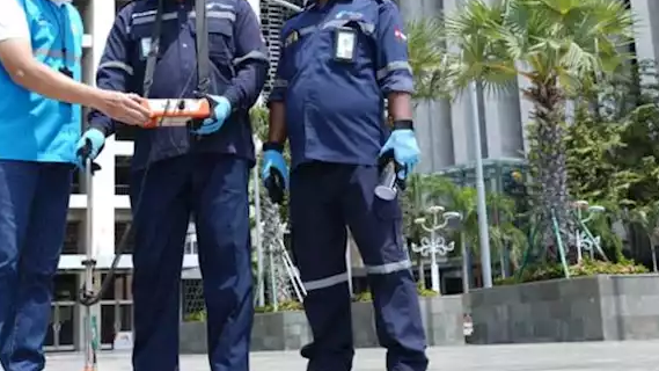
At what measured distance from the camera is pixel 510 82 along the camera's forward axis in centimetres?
1858

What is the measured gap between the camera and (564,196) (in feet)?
56.2

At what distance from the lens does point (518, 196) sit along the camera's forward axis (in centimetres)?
5101

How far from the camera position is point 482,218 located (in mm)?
21803

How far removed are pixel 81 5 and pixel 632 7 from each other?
27.3m

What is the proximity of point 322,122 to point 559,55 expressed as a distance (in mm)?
13435

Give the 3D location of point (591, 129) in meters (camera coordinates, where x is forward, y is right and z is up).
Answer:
(44.24, 11.84, 2.57)

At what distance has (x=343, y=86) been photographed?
430cm

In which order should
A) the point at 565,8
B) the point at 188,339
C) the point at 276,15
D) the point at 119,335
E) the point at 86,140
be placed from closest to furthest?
1. the point at 86,140
2. the point at 565,8
3. the point at 188,339
4. the point at 119,335
5. the point at 276,15

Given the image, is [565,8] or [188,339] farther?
[188,339]

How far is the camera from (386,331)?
13.6 feet

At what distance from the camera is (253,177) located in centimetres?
2852

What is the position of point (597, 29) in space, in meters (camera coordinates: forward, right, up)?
(17.13, 4.71, 2.75)

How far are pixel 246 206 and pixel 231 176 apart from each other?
154 mm

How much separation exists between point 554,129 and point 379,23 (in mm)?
13237

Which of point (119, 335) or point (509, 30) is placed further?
point (119, 335)

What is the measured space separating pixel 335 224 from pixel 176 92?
0.93 meters

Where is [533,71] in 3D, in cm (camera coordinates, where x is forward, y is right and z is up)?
(1735, 363, 204)

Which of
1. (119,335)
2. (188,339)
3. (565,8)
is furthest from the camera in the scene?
(119,335)

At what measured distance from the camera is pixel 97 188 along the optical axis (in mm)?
43052

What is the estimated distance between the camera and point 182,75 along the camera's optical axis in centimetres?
426

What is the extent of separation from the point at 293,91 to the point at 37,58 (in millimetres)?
1137

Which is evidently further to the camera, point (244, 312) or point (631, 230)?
point (631, 230)
